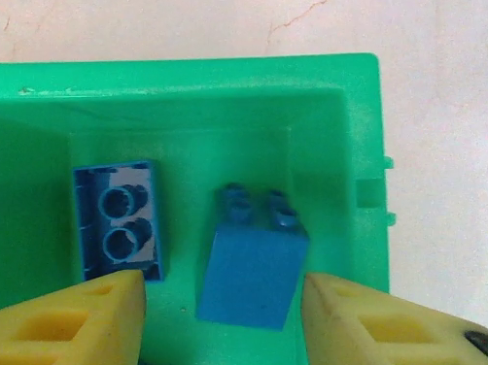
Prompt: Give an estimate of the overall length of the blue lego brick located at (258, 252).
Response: about 52 mm

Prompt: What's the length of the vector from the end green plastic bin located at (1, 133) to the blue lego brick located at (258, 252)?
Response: about 91 mm

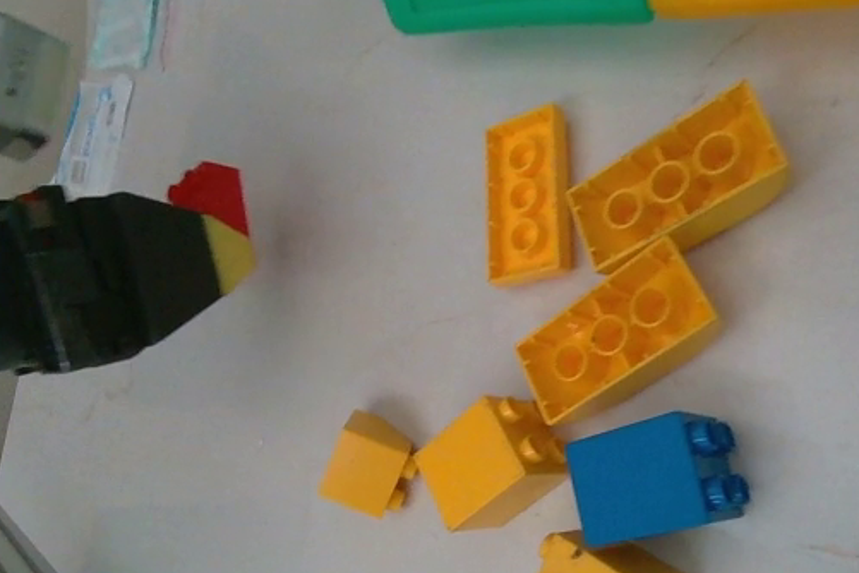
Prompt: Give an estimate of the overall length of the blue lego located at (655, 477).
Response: about 47 mm

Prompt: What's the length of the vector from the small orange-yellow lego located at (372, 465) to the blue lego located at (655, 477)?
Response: about 125 mm

